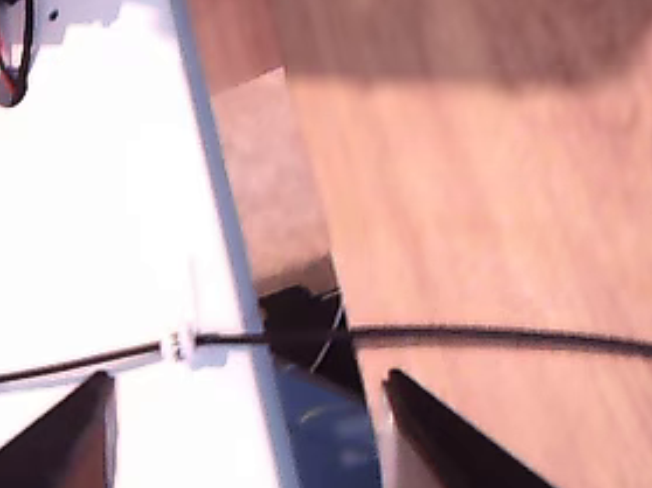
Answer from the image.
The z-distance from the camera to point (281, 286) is 128.2 centimeters.
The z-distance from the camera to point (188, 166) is 42.9 centimeters.
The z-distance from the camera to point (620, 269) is 36.3 centimeters.
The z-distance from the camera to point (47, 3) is 47.2 centimeters.
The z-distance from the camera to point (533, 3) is 39.1 centimeters.
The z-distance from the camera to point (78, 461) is 10.7 centimeters.
